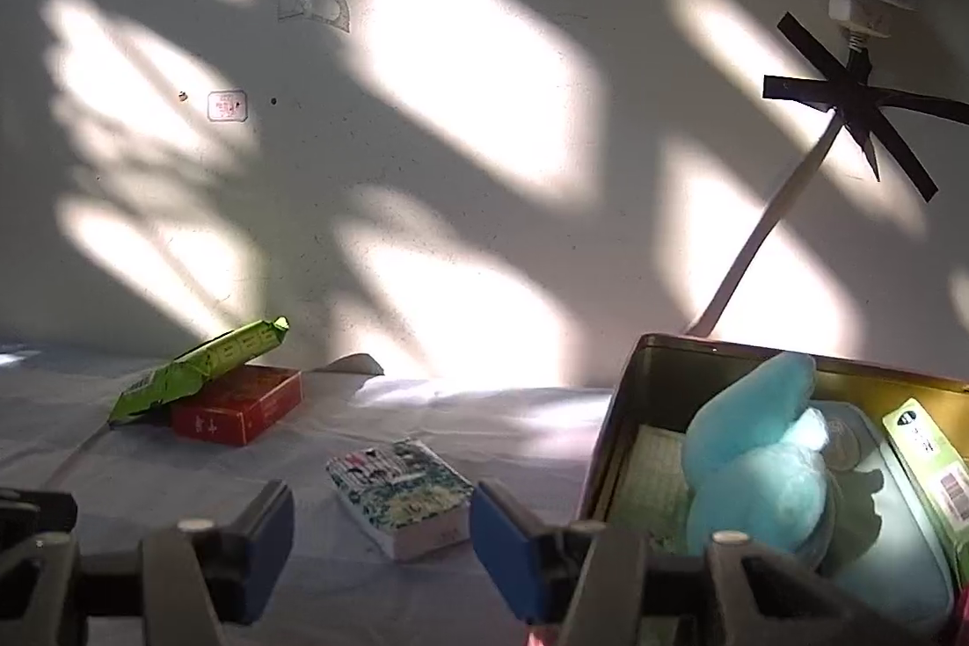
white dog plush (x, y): Not visible
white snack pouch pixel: Not visible
can see the patterned pack: Yes
